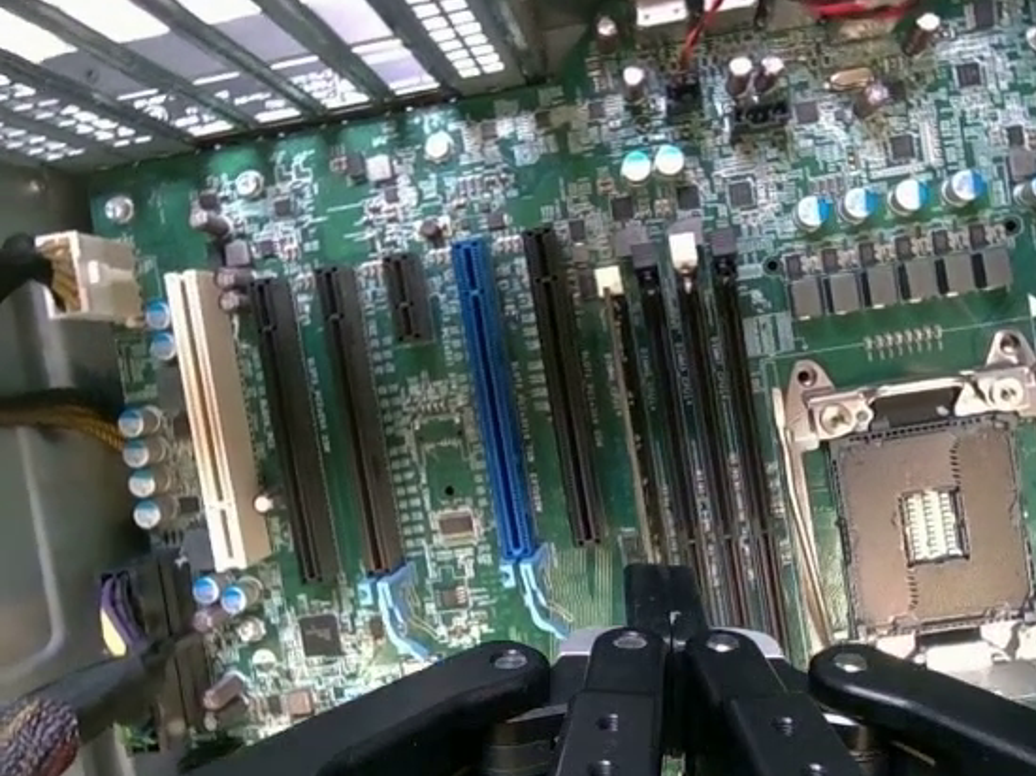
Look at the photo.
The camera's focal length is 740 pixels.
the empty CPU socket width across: 2 inches
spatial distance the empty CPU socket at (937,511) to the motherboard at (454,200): 6 inches
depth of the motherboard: 8 inches
